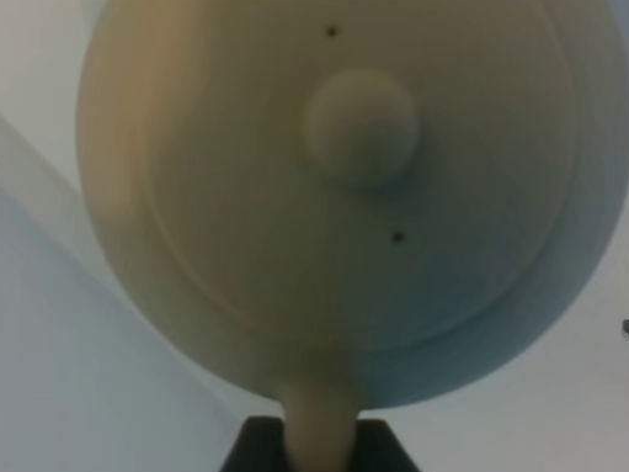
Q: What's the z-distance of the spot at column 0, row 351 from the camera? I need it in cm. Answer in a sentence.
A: Seen from the camera, the spot at column 0, row 351 lies at a depth of 30.5 cm.
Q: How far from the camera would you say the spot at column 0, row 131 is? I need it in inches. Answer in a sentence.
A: From the viewpoint of this photo, the spot at column 0, row 131 is 11.3 in away.
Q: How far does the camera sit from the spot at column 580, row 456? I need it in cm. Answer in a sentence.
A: From where the picture was taken, the spot at column 580, row 456 is about 28.6 cm away.
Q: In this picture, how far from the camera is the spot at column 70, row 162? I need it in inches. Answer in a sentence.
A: In camera coordinates, the spot at column 70, row 162 has a depth of 11.3 in.
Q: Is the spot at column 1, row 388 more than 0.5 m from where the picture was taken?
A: No
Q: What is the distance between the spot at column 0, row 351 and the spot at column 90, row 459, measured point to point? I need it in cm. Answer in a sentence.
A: Going straight from the spot at column 0, row 351 to the spot at column 90, row 459 covers 6.5 cm.
